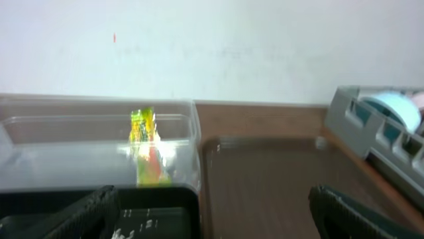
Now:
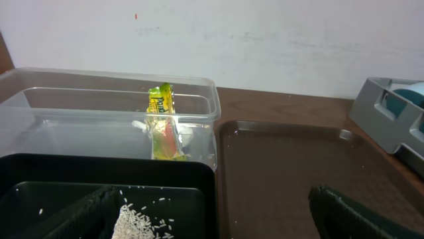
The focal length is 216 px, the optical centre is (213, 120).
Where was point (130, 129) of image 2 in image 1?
[114, 156]
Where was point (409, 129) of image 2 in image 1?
[376, 134]
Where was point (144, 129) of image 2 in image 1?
[127, 155]
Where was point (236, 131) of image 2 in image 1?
[218, 146]
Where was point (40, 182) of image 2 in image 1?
[23, 216]
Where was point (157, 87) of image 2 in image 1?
[138, 110]
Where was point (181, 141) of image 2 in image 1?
[164, 163]
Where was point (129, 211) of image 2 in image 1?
[118, 237]
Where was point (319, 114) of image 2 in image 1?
[297, 123]
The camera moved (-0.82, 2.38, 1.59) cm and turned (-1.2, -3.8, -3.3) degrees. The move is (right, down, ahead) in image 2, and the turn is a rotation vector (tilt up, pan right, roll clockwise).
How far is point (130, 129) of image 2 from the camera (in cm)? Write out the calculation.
Match in image 1: (114, 156)
Lens distortion: small
Corrected for the turn = (114, 156) rotated by (1.2, 3.8, 3.3) degrees = (129, 145)
Shift in y = 145 − 129 = 16 px
Pixels from centre = 145 − 120 = 25 px
Depth = (focal length × move down − pixels from centre × move ahead) / shift = (216 × 2.38 − 25 × 1.59) / 16 = (514.08 − 39.75) / 16 = 474.33 / 16 = 29.6 cm
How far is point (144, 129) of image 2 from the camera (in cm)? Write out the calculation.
Match in image 1: (127, 155)
Lens distortion: small
Corrected for the turn = (127, 155) rotated by (1.2, 3.8, 3.3) degrees = (142, 145)
Shift in y = 145 − 129 = 16 px
Pixels from centre = 145 − 120 = 25 px
Depth = (focal length × move down − pixels from centre × move ahead) / shift = (216 × 2.38 − 25 × 1.59) / 16 = (514.08 − 39.75) / 16 = 474.33 / 16 = 29.6 cm
